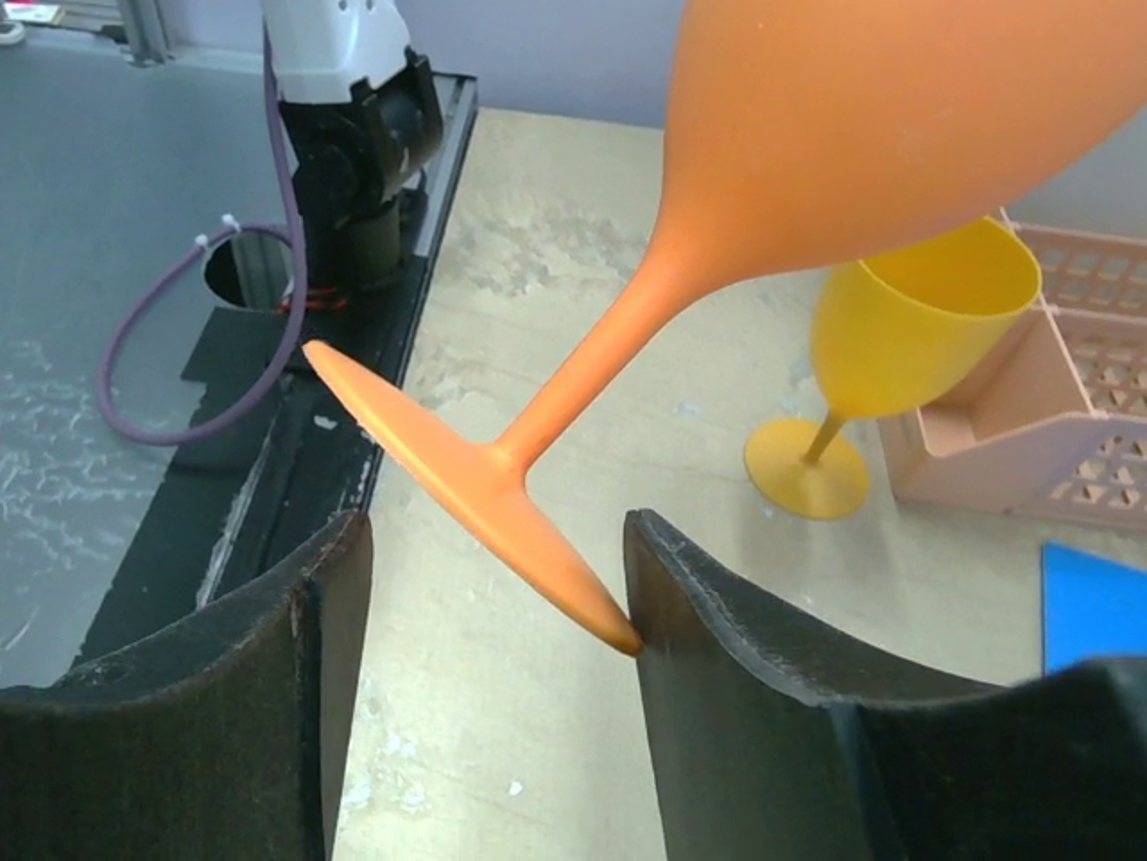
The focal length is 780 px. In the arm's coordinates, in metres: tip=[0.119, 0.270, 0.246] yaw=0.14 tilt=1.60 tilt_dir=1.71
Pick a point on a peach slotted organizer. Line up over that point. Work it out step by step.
Peach slotted organizer: at (1090, 431)
Spot straight below the gripper: (497, 522)
Gap right in the picture ≈ 0.313 m
Gap up in the picture ≈ 0.175 m
Picture right, in the arm's axes = (cos(yaw), sin(yaw)) = (cos(0.14), sin(0.14)) = (0.990, 0.140)
Picture up, in the arm's axes = (-sin(yaw), cos(yaw)) = (-0.140, 0.990)
Move = gap right × picture right + gap up × picture up = 0.313 × (0.990, 0.140) + 0.175 × (-0.140, 0.990) = (0.285, 0.217) m
New position = tip + move = (0.119, 0.270) + (0.285, 0.217) = (0.404, 0.487) m
Length of the move = √(0.285² + 0.217²) = 0.358 m
Lined up to begin with (within 0.02 m)? 0.358 ≥ 0.02, so no
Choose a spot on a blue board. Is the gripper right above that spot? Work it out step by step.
Blue board: at (1115, 610)
Spot straight below the gripper: (497, 522)
Gap right in the picture ≈ 0.347 m
Gap up in the picture ≈ 0.114 m (measured parallel to the ground, though from here the point appears below the landing spot)
Picture right, in the arm's axes = (cos(yaw), sin(yaw)) = (cos(0.14), sin(0.14)) = (0.990, 0.140)
Picture up, in the arm's axes = (-sin(yaw), cos(yaw)) = (-0.140, 0.990)
Move = gap right × picture right + gap up × picture up = 0.347 × (0.990, 0.140) + 0.114 × (-0.140, 0.990) = (0.328, 0.161) m
New position = tip + move = (0.119, 0.270) + (0.328, 0.161) = (0.447, 0.431) m
Length of the move = √(0.328² + 0.161²) = 0.365 m
Lined up (within 0.02 m)? 0.365 ≥ 0.02, so no
